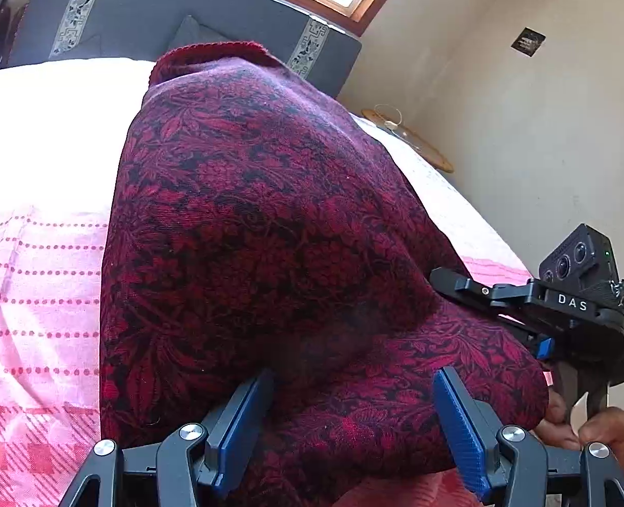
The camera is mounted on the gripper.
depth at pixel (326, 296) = 0.11 m
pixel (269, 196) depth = 0.11 m
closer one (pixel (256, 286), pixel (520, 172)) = pixel (256, 286)
